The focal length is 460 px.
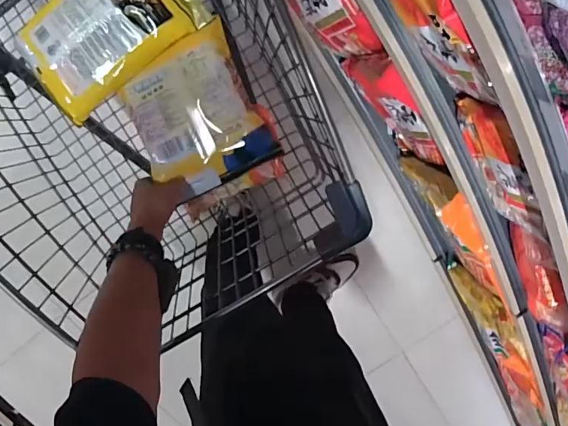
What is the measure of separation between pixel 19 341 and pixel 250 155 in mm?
1354

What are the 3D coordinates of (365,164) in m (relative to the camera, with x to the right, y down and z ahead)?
(0.216, -0.130, 1.212)

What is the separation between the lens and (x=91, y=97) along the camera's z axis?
2.075 feet

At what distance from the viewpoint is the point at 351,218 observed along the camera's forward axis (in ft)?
1.549

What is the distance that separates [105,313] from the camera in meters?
0.359

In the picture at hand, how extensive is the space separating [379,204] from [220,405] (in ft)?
2.905

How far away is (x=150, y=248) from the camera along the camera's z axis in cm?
48.0

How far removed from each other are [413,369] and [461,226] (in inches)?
29.64

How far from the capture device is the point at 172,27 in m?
0.630

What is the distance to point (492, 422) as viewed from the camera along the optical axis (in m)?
1.688

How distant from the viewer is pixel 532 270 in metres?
0.764

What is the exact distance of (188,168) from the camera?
2.107 feet

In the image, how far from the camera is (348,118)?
1.118m

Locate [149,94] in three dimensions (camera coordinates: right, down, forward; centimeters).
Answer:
(-19.3, -17.3, 63.5)

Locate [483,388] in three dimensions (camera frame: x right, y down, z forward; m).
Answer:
(0.780, 0.675, 1.594)
